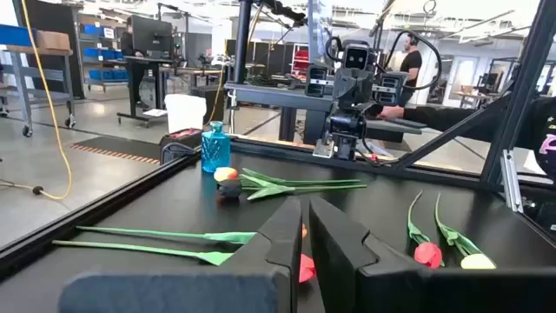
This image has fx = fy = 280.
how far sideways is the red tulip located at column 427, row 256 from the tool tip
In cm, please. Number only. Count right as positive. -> 18.0
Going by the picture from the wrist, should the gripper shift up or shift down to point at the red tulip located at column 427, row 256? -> down
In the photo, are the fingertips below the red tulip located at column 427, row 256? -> no
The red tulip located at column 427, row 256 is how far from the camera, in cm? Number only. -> 36.1
